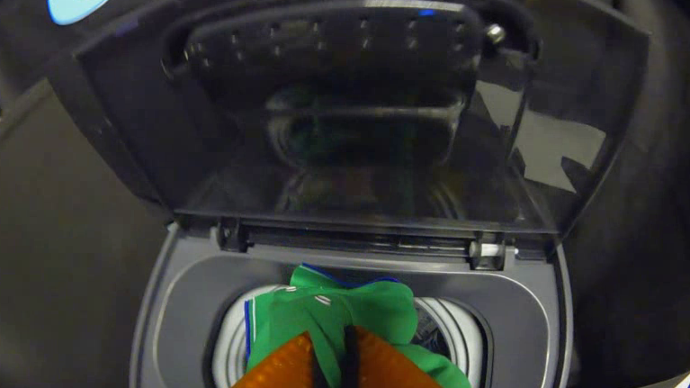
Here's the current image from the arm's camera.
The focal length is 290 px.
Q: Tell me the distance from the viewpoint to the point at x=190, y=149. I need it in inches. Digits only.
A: 8.2
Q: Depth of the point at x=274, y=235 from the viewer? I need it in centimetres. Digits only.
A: 27.3
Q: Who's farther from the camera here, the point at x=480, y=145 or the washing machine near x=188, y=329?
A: washing machine near x=188, y=329
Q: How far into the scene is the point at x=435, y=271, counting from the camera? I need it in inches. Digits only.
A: 9.6
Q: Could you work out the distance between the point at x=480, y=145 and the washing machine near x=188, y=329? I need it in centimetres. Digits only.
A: 33.7
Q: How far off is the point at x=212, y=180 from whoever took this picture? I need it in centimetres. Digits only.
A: 23.1
